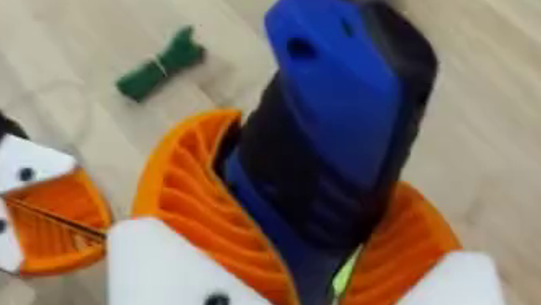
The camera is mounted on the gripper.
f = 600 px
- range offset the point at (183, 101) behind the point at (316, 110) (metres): 0.521
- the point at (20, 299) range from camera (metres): 0.576
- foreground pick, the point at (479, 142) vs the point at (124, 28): point at (479, 142)
